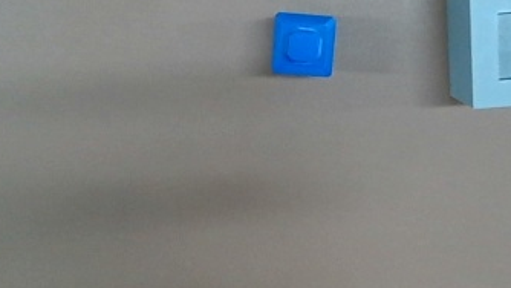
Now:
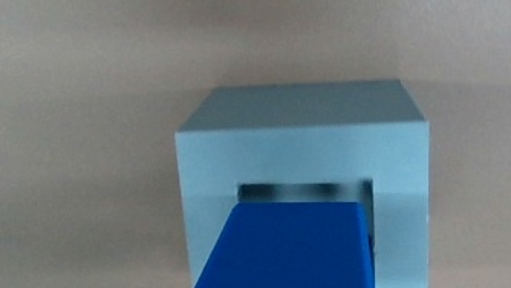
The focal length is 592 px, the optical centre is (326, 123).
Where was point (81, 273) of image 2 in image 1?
[365, 108]
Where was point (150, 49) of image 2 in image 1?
out of view
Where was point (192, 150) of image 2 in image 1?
out of view
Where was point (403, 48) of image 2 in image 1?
out of view
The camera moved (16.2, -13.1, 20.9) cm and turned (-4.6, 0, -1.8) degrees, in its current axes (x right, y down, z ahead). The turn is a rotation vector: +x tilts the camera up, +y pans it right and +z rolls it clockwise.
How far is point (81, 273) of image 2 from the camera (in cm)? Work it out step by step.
In image 1: (365, 108)
Lens distortion: small
Without the rotation = (365, 108) rotated by (4.6, 0, 1.8) degrees = (366, 61)
Disparity in x = 366 − 81 = 285 px
Pixels from centre = 366 − 326 = 40 px
Depth = (focal length × move right − pixels from centre × move ahead) / disparity = (592 × 16.2 − 40 × 20.9) / 285 = (9590.4 − 836) / 285 = 8754.4 / 285 = 30.7 cm
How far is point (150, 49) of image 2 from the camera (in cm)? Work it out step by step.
In image 1: out of view, so can't triangulate
Estimated depth ≈ 28.0 cm
